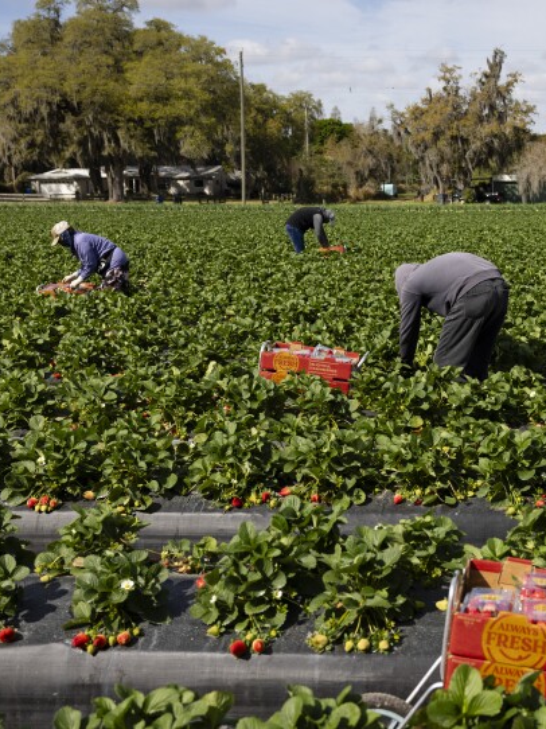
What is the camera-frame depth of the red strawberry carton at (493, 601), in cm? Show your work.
Edges: (463, 600), (514, 604)
Real size parallel to the image plane ≈ 19.3 cm
Size in pixels = √((514 − 463)² + (604 − 600)²) = 51 px
Focal length ≈ 870 px
Depth = focal length × real size / size in pixels = 870 × 19.3 / 51 = 329.2 cm
